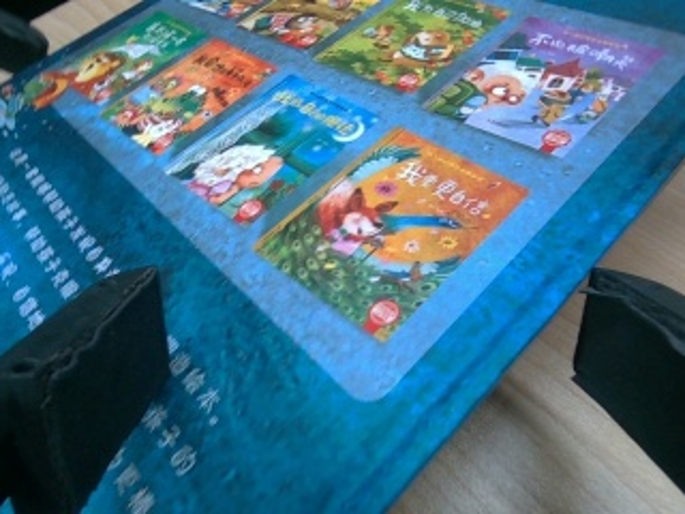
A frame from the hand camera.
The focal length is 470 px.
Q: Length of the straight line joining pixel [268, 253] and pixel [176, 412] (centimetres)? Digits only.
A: 4.2
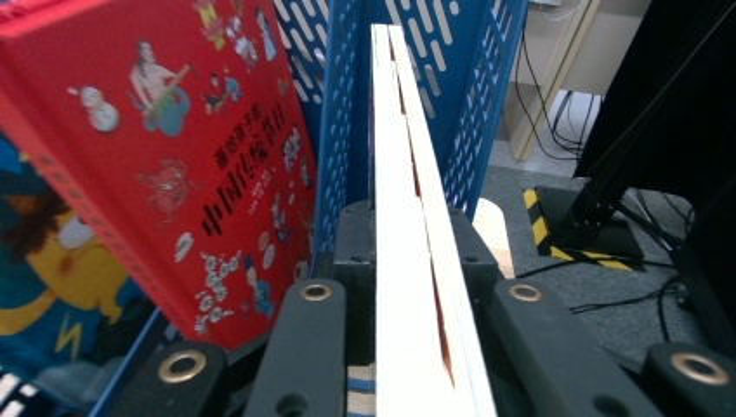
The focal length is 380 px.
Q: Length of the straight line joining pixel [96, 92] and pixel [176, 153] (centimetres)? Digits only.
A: 3.7
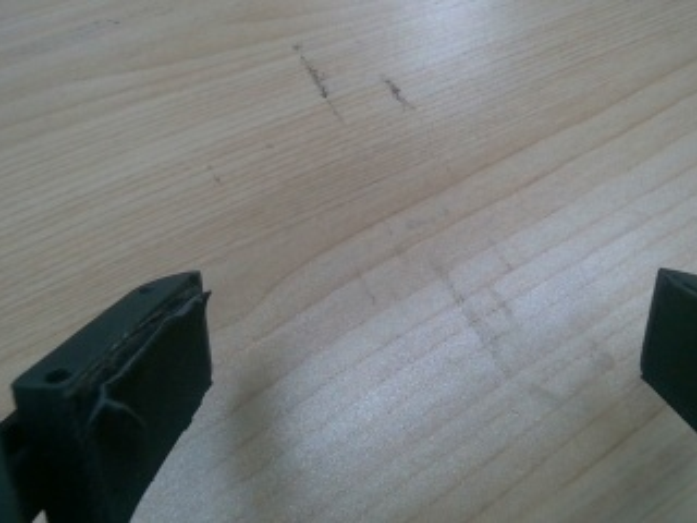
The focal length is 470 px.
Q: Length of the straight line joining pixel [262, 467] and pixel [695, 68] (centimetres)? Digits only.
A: 17.8
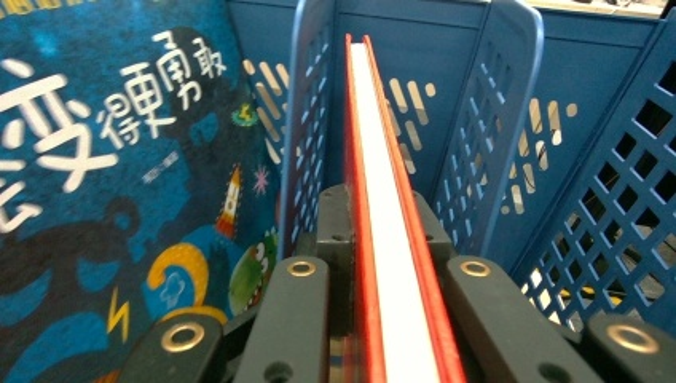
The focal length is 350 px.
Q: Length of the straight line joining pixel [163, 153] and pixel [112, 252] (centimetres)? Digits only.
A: 4.7
